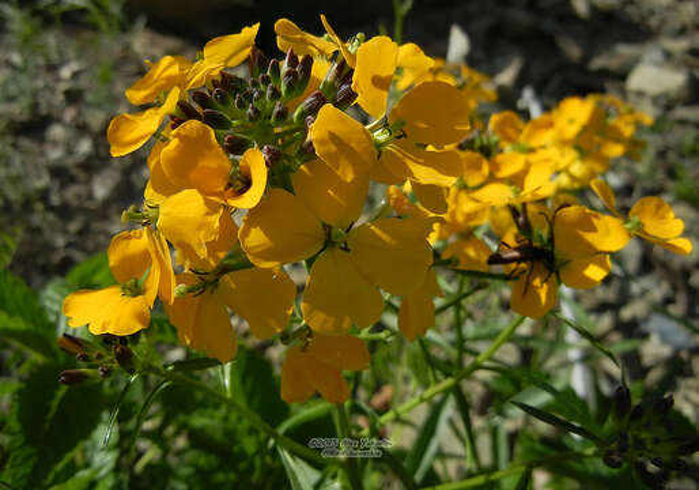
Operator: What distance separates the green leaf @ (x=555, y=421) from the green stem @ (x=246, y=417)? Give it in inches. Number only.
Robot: 1.6
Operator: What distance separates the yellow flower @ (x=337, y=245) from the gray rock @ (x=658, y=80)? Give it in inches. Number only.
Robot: 8.4
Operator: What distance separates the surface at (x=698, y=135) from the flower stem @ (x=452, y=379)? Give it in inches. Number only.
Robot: 6.8
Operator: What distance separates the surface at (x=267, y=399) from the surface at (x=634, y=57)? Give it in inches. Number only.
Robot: 8.1
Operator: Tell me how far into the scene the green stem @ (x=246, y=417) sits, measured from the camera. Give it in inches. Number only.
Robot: 3.8
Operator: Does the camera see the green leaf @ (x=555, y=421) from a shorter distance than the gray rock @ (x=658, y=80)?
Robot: yes
